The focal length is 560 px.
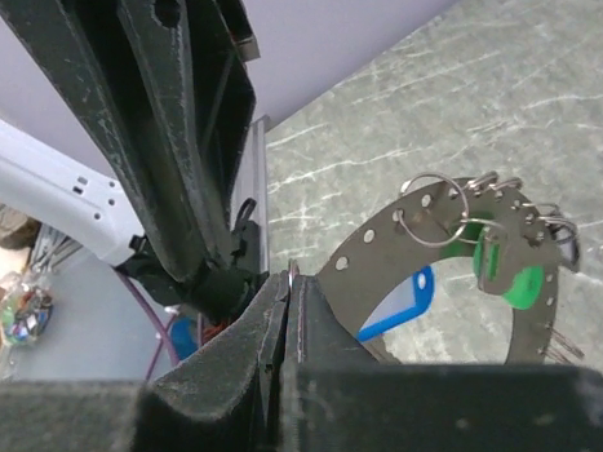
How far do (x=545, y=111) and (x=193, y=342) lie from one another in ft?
1.40

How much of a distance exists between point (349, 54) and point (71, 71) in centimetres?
60.8

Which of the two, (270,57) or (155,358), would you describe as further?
(270,57)

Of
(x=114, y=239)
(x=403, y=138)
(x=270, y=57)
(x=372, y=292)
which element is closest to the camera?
(x=372, y=292)

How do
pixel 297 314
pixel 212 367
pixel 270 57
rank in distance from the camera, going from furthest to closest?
1. pixel 270 57
2. pixel 297 314
3. pixel 212 367

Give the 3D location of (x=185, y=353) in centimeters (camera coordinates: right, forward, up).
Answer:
(-12.7, 61.9, -13.9)

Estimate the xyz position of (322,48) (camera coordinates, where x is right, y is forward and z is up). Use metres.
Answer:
(0.027, 0.725, 0.231)

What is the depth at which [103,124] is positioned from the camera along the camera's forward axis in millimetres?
172

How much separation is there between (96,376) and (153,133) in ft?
2.00

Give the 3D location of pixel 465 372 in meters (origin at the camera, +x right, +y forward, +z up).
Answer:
(0.010, 0.034, -0.009)

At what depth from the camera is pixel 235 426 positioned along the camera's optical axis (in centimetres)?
4.9

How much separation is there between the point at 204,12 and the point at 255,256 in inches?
18.01

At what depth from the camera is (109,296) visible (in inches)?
31.68

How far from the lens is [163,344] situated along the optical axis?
651 millimetres

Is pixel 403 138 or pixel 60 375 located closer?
pixel 403 138

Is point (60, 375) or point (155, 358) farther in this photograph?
point (60, 375)

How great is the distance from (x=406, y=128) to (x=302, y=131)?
6.78 inches

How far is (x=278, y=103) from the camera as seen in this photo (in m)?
0.78

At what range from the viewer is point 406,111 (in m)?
0.61

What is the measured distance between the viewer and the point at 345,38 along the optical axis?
2.344ft

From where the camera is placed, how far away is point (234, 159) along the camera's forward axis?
207 millimetres

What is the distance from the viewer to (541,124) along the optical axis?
1.587ft

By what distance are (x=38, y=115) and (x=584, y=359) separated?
2.292 ft
